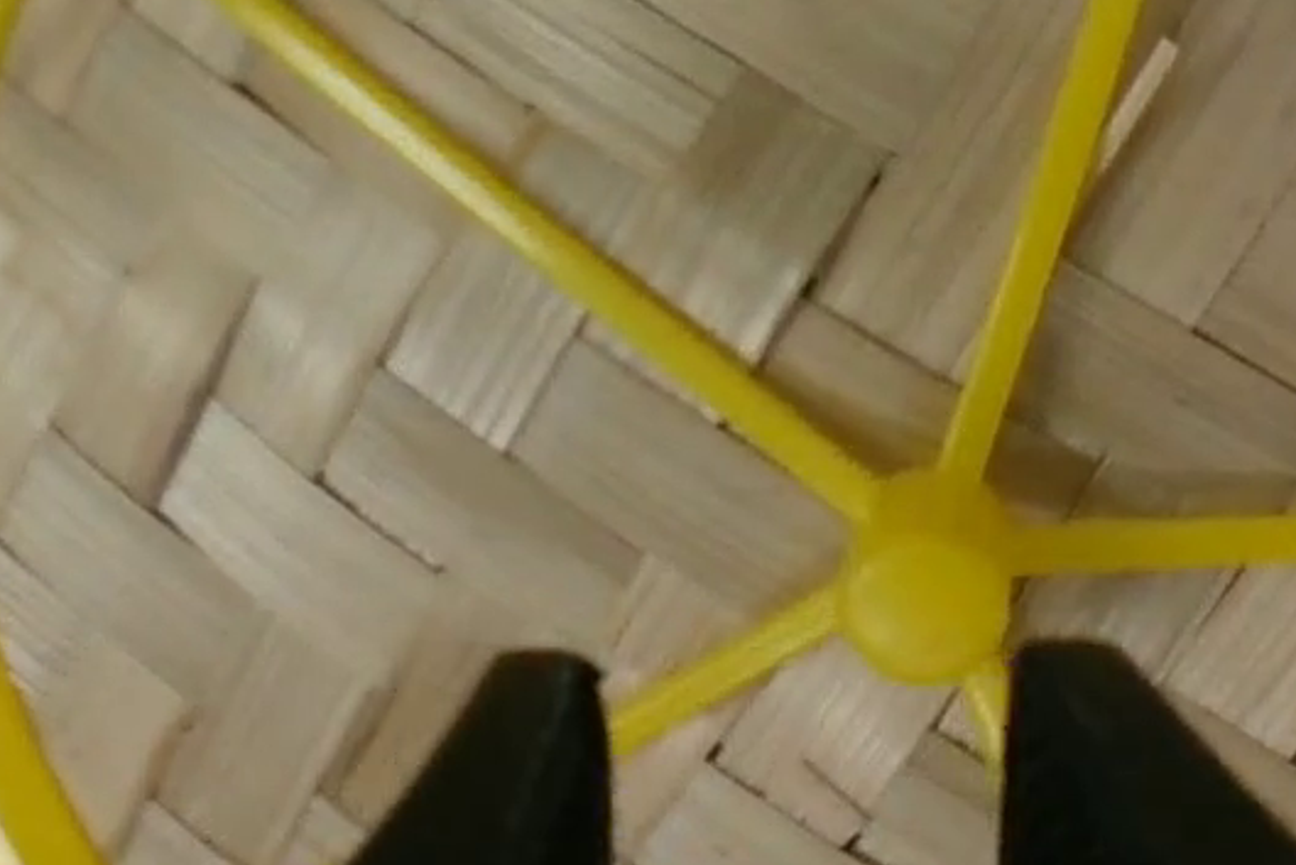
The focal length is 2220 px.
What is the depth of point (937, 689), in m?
0.20
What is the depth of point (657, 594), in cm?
20.7
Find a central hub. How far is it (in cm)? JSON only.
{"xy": [927, 579], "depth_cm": 19.1}
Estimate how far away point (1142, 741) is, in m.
0.10
